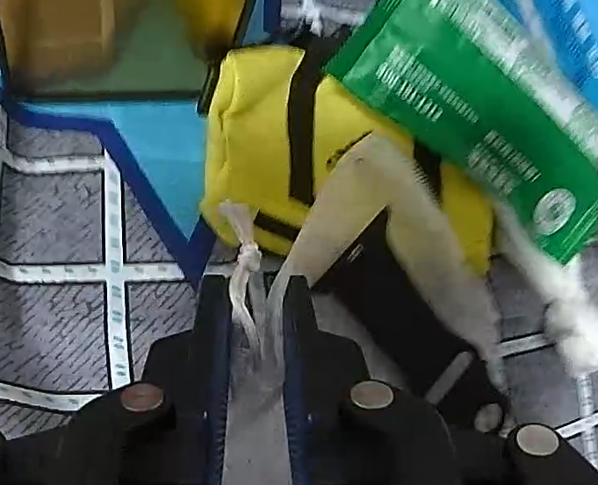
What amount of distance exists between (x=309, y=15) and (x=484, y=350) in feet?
0.513

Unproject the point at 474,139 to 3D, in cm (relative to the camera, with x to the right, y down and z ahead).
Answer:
(6.0, -3.3, 17.3)

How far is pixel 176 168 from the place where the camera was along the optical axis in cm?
17.7

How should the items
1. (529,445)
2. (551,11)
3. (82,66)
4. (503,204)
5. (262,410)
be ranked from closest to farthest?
(529,445) < (262,410) < (82,66) < (503,204) < (551,11)

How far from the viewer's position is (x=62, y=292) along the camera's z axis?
0.148m

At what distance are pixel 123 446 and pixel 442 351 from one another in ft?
0.388

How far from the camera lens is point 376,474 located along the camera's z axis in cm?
7.4

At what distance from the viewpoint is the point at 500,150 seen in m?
0.175

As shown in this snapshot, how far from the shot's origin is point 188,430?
0.079m

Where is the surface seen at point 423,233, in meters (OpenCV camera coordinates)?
(0.037, -0.002, 0.158)

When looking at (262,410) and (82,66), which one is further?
(82,66)

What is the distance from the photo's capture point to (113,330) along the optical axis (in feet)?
0.487

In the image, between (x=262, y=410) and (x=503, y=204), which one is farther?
(x=503, y=204)

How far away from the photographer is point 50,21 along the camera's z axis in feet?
0.450

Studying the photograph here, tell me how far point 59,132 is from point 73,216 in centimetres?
3.3

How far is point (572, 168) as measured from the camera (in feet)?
0.587

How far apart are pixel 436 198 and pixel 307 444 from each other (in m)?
0.121

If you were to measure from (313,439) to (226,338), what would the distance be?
1.16 inches

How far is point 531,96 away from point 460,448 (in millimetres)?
132

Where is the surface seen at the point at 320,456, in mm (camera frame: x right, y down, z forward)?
(4, 32, 76)

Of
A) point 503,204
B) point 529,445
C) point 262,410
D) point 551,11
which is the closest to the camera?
point 529,445

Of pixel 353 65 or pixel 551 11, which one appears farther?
pixel 551 11

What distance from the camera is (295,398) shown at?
3.43 inches
